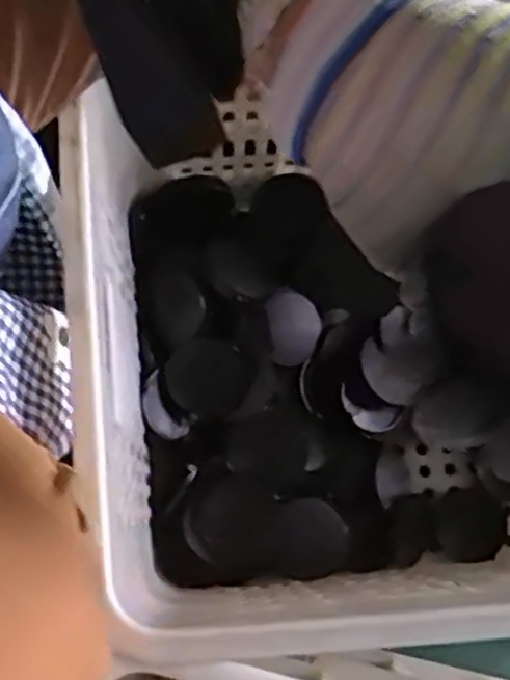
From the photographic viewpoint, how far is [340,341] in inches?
25.63

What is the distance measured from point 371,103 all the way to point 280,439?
0.406m

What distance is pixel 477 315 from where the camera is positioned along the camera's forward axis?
226 mm

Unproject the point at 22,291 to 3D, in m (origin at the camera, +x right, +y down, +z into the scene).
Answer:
(-0.134, -0.028, 0.435)

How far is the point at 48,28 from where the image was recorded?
35.4 centimetres

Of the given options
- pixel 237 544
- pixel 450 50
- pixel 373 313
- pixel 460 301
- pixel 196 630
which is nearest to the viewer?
pixel 450 50

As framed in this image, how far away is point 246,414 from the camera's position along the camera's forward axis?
0.591 m

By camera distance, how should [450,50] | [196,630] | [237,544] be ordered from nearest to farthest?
[450,50], [196,630], [237,544]

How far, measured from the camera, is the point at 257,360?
608 millimetres

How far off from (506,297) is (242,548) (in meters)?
0.392

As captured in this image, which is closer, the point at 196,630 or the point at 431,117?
the point at 431,117

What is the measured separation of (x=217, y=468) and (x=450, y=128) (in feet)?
1.350

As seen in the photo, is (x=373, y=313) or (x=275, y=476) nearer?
(x=275, y=476)

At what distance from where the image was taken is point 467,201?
0.680 feet

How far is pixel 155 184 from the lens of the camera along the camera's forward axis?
60.6 centimetres

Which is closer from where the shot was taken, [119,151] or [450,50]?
[450,50]

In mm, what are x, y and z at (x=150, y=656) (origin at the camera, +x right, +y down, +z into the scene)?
(-52, 158, 370)

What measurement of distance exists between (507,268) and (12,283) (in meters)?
0.303

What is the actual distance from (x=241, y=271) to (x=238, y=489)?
0.558 ft

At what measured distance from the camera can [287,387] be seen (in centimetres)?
62.7

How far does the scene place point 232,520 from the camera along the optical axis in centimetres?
56.4

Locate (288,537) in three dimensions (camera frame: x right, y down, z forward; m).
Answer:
(0.025, 0.147, 0.563)

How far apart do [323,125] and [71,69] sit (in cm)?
19.9
